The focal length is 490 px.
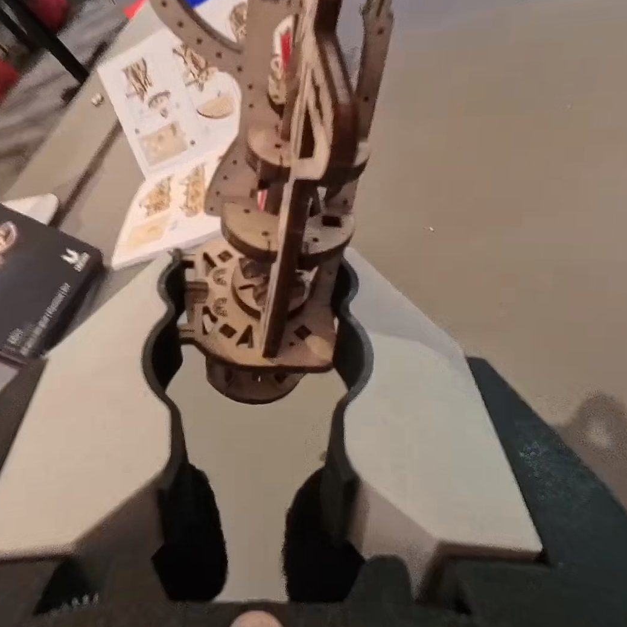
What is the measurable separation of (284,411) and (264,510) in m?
0.041

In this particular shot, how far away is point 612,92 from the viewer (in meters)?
0.218

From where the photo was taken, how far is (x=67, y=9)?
404.7 centimetres

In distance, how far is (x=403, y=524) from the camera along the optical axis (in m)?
0.068

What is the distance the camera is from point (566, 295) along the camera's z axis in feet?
0.596

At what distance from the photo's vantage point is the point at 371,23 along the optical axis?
3.06 inches

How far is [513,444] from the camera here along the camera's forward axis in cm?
8.1

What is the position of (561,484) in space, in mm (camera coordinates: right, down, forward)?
(35, 25, 75)

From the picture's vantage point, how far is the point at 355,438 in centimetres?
7.9

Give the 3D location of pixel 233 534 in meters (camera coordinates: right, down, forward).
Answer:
(-0.033, 0.087, 0.190)

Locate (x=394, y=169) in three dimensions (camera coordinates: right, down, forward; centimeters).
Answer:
(4.0, -7.5, 25.6)

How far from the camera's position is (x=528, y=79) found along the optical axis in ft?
0.803

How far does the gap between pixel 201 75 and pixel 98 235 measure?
147mm

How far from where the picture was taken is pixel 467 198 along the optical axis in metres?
0.224

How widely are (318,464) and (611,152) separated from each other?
167mm
